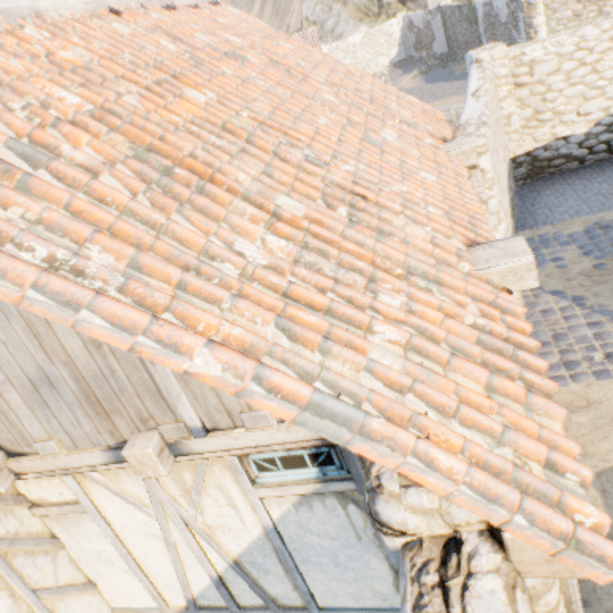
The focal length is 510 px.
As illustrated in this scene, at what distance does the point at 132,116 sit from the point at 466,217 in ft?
9.58

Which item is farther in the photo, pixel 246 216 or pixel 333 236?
pixel 333 236

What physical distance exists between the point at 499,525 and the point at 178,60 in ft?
14.2

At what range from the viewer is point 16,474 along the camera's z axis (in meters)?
3.78

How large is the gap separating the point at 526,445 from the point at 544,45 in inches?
437

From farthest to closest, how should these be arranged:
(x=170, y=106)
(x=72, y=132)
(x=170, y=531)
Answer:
(x=170, y=531) > (x=170, y=106) > (x=72, y=132)

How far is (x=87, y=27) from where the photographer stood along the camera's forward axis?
4.06 m

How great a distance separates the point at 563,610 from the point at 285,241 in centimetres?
226

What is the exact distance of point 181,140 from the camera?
3.14 meters

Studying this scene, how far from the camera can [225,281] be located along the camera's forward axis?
7.54 ft

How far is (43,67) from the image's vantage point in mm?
3165

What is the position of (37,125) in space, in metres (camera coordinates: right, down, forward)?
(-1.48, -0.99, 2.61)

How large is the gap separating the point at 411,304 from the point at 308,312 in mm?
741

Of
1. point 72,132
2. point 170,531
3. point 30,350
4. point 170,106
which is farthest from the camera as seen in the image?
point 170,531

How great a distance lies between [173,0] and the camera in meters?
6.24

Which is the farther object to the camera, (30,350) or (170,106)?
(170,106)

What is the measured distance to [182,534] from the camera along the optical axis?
403cm

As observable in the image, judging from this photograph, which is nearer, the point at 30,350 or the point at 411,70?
the point at 30,350

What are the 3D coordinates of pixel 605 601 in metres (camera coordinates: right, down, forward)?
(2.53, 2.48, 4.75)

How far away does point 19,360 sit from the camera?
3188 millimetres

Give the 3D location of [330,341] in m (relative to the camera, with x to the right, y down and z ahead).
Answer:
(0.10, 0.14, 2.25)

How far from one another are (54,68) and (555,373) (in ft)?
22.1

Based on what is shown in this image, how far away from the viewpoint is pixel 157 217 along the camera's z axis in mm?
2382
